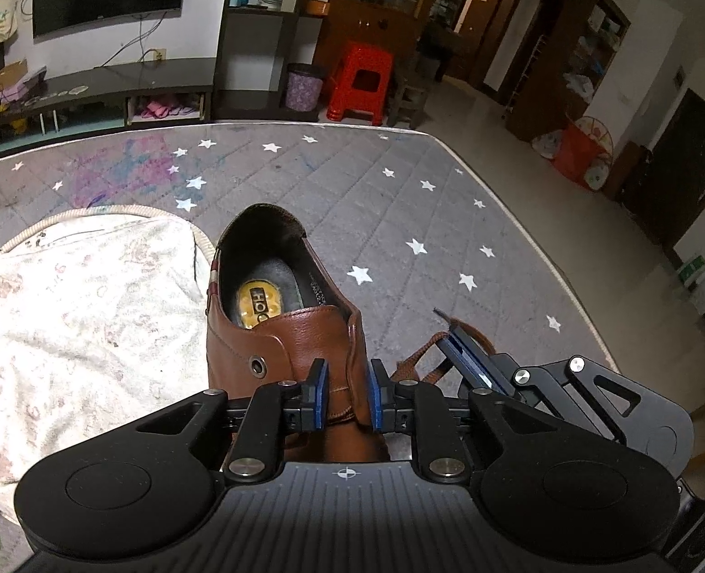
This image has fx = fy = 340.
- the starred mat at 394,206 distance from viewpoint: 16.0 in
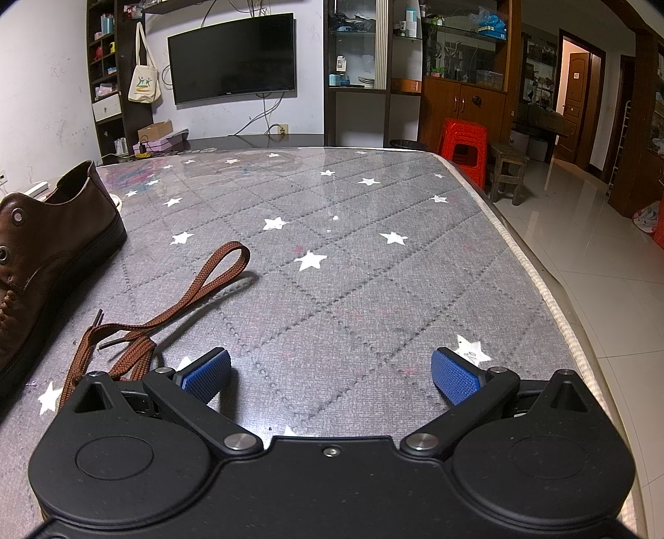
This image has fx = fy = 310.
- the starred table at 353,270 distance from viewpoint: 8.6 in
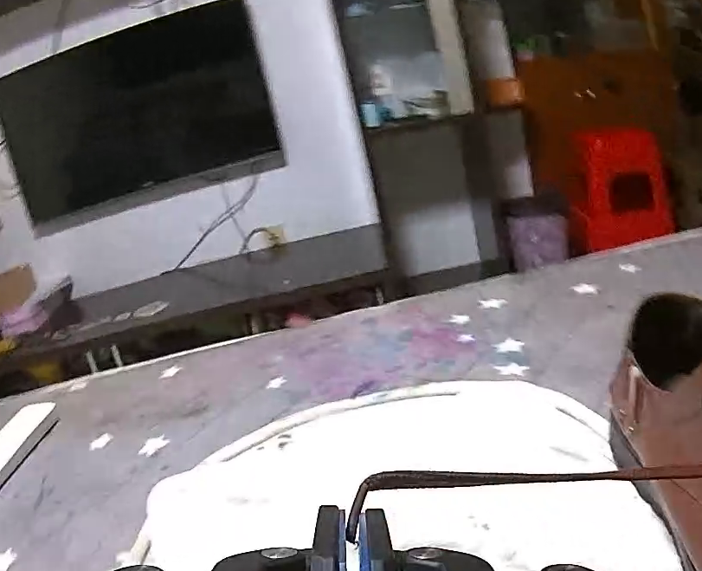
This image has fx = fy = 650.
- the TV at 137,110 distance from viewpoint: 88.5 in
